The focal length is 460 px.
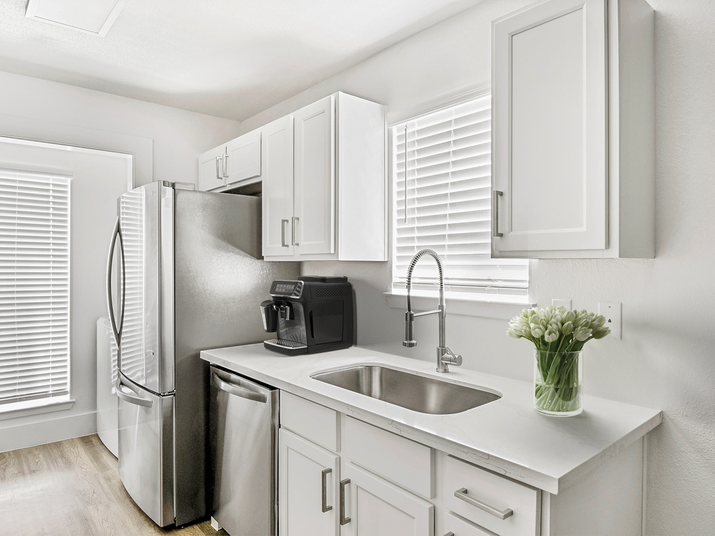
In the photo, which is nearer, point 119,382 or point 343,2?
point 343,2

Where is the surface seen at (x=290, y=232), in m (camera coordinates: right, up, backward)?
(-0.35, 0.19, -2.46)

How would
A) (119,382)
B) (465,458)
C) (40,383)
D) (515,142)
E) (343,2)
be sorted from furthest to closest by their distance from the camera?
(40,383) > (119,382) > (343,2) > (515,142) > (465,458)

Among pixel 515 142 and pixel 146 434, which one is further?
pixel 146 434

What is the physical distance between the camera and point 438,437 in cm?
121

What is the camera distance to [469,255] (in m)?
2.04

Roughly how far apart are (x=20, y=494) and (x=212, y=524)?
1151mm

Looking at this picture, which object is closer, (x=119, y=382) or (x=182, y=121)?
(x=119, y=382)

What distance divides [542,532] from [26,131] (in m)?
3.52

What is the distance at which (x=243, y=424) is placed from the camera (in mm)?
2056

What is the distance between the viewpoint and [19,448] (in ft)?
10.1

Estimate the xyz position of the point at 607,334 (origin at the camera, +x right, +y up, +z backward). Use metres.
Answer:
(0.76, -0.20, -1.40)

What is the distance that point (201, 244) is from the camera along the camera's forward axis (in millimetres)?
2399

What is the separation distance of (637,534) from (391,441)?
2.72ft

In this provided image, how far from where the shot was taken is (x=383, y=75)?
2456mm

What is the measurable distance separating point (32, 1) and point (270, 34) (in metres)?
1.03

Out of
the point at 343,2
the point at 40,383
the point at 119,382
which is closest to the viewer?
the point at 343,2

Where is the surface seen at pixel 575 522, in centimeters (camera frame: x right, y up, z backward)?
(52, -61, -110)

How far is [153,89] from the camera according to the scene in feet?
10.3

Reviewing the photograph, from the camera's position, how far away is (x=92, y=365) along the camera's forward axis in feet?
11.0

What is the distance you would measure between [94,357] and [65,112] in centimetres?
171

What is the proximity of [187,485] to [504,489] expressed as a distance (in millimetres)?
1792

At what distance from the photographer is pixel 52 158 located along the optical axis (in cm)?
314
